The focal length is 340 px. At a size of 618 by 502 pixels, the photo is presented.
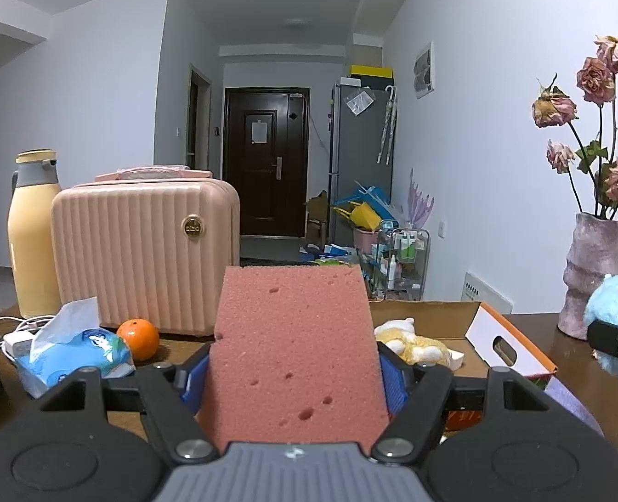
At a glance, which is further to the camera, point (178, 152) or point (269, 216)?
point (269, 216)

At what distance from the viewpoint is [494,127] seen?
1.272 meters

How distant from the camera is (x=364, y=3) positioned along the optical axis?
252.3 centimetres

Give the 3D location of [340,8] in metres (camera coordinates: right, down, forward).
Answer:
(0.348, -2.502, 2.886)

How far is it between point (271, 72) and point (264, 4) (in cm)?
152.3

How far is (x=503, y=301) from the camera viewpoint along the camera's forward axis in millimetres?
1191

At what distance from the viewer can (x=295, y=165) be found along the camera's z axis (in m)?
4.741

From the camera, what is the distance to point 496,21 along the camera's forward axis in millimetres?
1089

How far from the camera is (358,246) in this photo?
2907 mm

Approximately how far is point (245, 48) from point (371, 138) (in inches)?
97.86

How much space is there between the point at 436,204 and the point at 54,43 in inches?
141.50

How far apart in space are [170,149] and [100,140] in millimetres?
659

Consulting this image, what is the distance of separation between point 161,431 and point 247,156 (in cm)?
489.2

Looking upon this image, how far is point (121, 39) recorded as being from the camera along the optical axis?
2.202 meters

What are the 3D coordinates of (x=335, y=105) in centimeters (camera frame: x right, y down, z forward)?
(24.2, -130.4, 289.8)

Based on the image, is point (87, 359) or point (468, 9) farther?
point (468, 9)

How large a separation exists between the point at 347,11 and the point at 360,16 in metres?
0.231

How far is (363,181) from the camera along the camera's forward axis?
3.036 meters

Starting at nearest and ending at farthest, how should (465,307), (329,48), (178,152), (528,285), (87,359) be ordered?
(87,359) → (465,307) → (528,285) → (178,152) → (329,48)

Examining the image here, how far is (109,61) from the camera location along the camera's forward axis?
2242mm

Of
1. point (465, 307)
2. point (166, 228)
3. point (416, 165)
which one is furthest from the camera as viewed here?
point (416, 165)

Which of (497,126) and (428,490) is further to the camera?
(497,126)

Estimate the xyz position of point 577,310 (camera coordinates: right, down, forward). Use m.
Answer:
(0.534, 0.110, 0.519)
